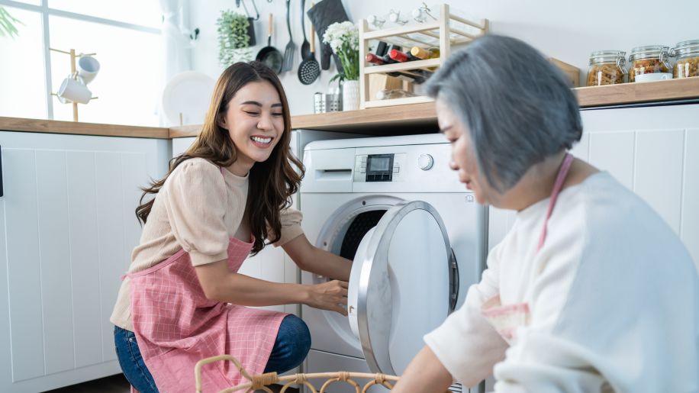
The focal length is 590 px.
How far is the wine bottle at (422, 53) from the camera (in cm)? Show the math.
Edges: (409, 52), (439, 55)
Physical span ~ 9.0 cm
Span in pixels = sqrt((439 - 409)**2 + (55 - 52)**2) = 30 px
Depth = focal length * physical span / span in pixels = 590 * 9.0 / 30 = 177.0 cm
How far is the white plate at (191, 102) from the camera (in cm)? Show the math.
Edges: (187, 71), (187, 125)
Physical span ~ 24.9 cm
Span in pixels = 125 - 71 = 54 px
Depth = focal length * physical span / span in pixels = 590 * 24.9 / 54 = 272.1 cm
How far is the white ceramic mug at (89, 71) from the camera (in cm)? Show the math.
Edges: (88, 54), (88, 84)
Physical span ~ 12.7 cm
Span in pixels = 84 - 54 = 30 px
Depth = focal length * physical span / span in pixels = 590 * 12.7 / 30 = 249.8 cm
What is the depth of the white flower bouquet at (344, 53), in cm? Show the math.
Edges: (344, 21), (345, 80)
Physical span ~ 22.3 cm
Span in pixels = sqrt((345 - 344)**2 + (80 - 21)**2) = 59 px
Depth = focal length * physical span / span in pixels = 590 * 22.3 / 59 = 223.0 cm
